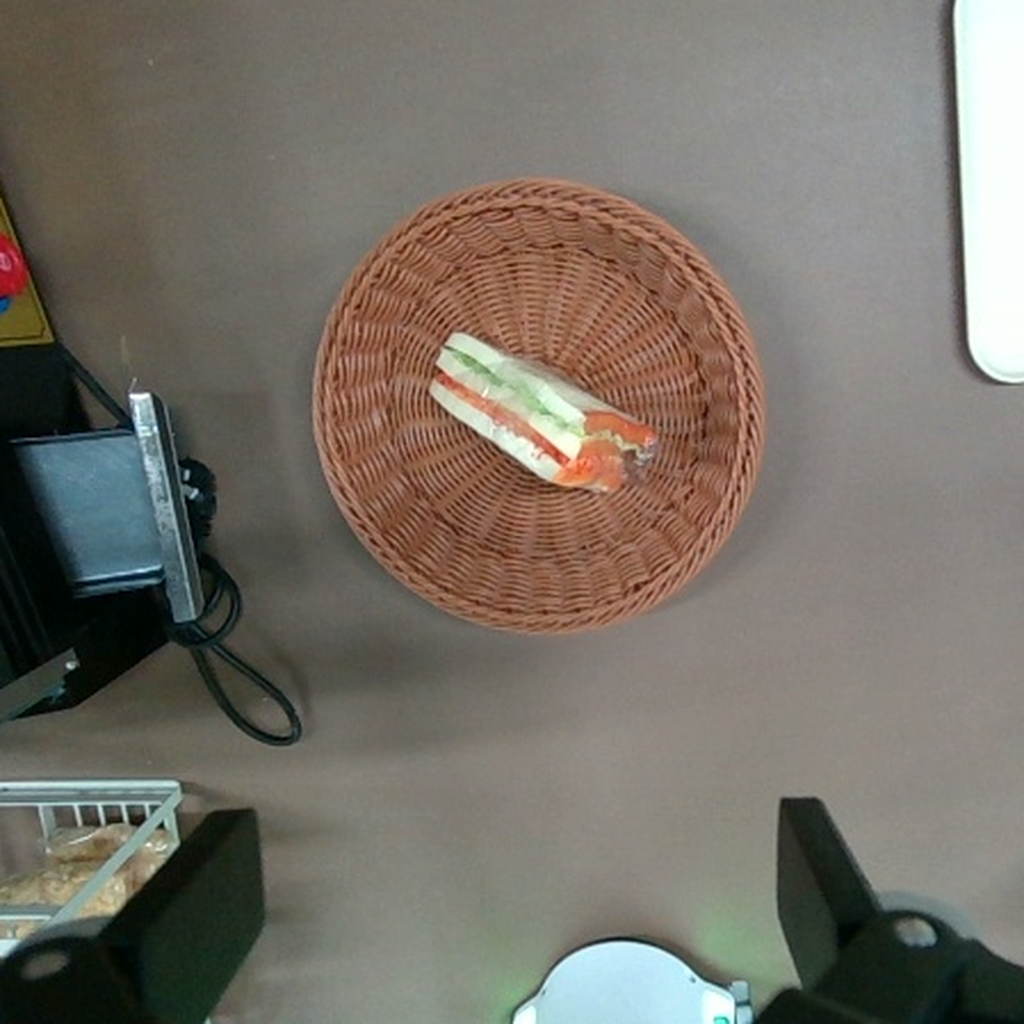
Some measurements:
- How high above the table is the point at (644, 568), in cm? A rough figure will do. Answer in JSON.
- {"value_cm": 4}
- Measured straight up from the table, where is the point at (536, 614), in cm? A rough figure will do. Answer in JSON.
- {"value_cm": 5}
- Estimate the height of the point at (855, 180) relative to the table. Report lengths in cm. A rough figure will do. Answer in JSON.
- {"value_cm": 0}
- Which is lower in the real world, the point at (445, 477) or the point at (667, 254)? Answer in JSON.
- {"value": "point at (445, 477)"}
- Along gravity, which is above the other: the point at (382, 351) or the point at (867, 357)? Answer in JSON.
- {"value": "point at (382, 351)"}
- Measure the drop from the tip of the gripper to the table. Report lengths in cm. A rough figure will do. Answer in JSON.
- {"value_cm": 48}
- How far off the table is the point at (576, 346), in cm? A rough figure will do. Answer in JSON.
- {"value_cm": 2}
